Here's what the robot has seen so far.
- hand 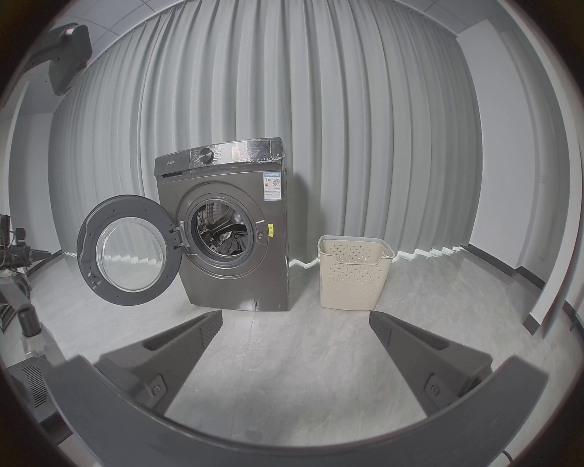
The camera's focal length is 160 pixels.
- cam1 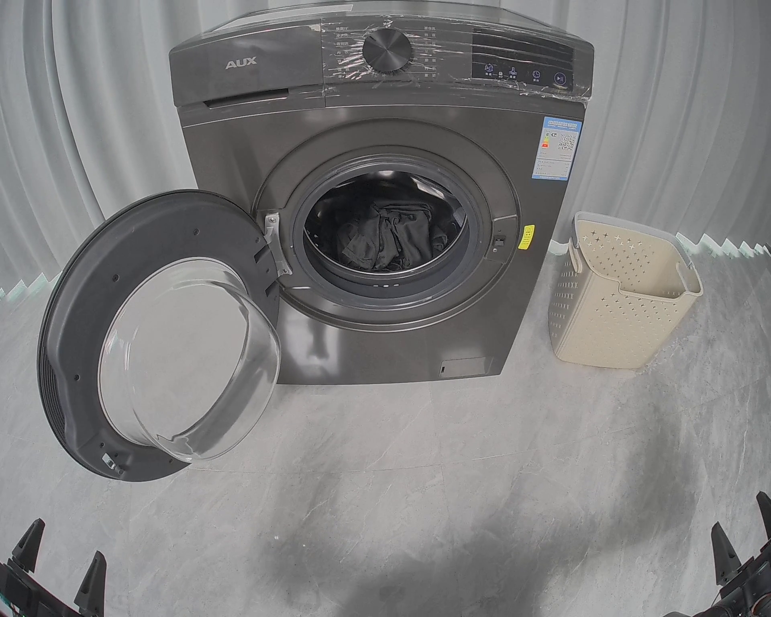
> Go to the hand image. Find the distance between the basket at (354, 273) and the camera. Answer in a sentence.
It's about 716 millimetres away.
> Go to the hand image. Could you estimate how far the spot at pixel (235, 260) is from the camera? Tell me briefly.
701 millimetres or so.
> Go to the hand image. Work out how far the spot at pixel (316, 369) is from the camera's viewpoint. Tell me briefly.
Estimated at 505 millimetres.
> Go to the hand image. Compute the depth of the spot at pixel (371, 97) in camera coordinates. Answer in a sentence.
The depth is 868 millimetres.
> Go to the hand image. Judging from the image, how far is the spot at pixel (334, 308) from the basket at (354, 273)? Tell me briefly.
Just about 258 millimetres.
